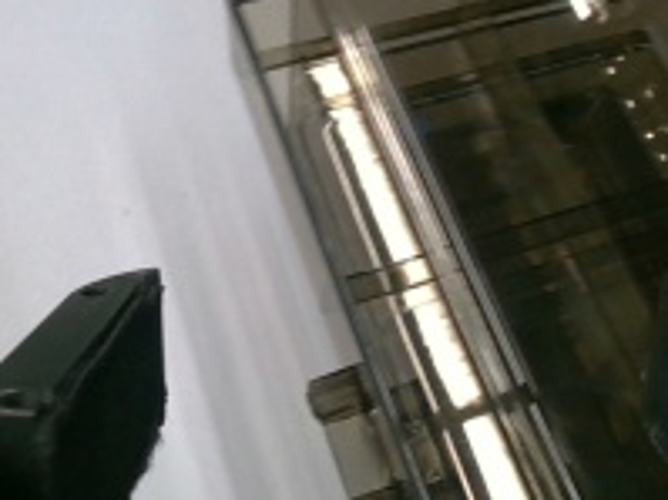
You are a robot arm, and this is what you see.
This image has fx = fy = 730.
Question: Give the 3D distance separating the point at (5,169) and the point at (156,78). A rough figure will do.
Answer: ~7 centimeters

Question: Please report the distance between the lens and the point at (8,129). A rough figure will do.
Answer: ~27 centimeters

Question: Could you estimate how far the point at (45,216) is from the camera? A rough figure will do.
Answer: ~26 centimeters

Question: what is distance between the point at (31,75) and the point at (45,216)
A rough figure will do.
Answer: ~6 centimeters

